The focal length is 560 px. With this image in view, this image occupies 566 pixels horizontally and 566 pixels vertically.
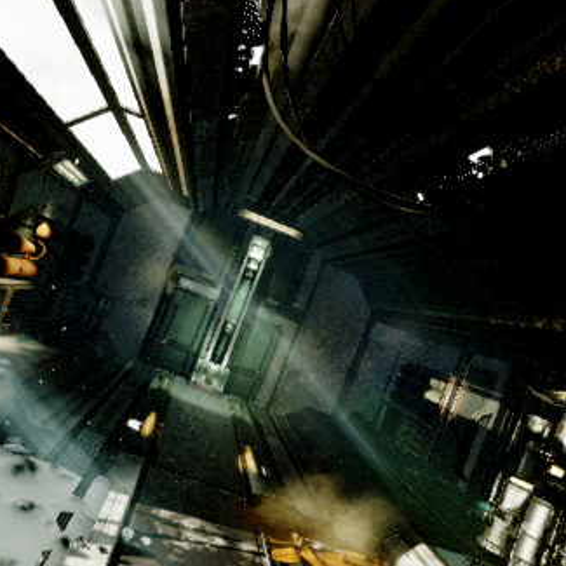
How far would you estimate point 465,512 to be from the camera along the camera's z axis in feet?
30.2

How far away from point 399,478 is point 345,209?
16.2ft

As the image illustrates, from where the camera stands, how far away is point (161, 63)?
495 centimetres

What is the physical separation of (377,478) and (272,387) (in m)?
5.47

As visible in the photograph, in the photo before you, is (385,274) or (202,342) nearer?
(385,274)

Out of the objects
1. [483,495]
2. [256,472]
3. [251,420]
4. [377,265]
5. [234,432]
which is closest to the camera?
[256,472]

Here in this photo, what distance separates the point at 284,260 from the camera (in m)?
14.4

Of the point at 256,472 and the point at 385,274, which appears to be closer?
the point at 256,472

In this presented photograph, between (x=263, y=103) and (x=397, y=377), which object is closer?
(x=263, y=103)

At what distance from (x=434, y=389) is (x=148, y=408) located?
21.2ft

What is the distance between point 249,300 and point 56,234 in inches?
211

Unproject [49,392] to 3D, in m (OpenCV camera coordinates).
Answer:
(-3.38, 1.59, 7.86)

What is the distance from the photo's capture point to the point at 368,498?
8312mm

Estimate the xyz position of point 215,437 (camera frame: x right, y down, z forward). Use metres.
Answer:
(-1.19, 2.69, 9.50)

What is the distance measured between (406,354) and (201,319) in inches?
209

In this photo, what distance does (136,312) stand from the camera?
13858mm

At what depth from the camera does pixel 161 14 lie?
4.02 meters

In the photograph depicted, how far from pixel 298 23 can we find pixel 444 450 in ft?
28.1

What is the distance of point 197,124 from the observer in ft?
22.3

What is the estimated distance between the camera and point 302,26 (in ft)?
15.8

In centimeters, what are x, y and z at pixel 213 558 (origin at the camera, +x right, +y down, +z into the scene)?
(-67, 260, 515)

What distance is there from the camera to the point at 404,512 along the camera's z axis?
303 inches

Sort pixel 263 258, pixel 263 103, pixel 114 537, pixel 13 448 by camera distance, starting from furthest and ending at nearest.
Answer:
pixel 263 258 → pixel 263 103 → pixel 13 448 → pixel 114 537
